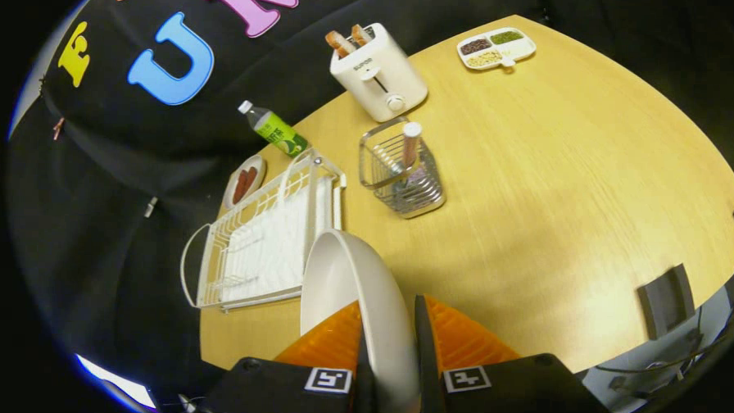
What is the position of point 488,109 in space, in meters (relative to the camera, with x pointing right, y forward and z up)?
(0.187, 0.363, 0.174)

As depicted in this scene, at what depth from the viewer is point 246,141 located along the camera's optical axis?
2.753 feet

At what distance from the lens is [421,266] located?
12.09 inches

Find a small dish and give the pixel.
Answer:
[245, 181]

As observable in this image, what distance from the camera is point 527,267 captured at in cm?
22.9

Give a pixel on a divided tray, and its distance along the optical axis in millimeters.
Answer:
[496,47], 393 millimeters

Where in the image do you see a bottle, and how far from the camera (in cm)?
(275, 129), 53.2 cm

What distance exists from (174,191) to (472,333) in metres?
1.218

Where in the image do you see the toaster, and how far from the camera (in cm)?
[380,80], 38.9 cm

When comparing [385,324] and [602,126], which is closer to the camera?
[385,324]

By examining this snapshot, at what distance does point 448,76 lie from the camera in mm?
467

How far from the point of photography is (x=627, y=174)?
0.618ft

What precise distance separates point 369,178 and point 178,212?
3.548 ft

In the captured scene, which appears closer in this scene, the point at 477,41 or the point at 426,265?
the point at 426,265

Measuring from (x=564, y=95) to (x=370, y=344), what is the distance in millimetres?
427

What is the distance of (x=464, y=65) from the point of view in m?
0.456

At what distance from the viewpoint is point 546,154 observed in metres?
0.270

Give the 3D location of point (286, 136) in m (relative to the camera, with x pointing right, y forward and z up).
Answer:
(-0.180, 0.553, 0.173)

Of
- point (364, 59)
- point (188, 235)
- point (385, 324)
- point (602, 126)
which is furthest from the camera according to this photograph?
point (188, 235)

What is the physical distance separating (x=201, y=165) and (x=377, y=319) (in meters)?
1.060

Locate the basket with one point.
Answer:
(400, 170)

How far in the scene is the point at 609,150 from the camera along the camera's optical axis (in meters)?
0.215

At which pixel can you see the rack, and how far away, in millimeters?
(269,240), 508 millimeters
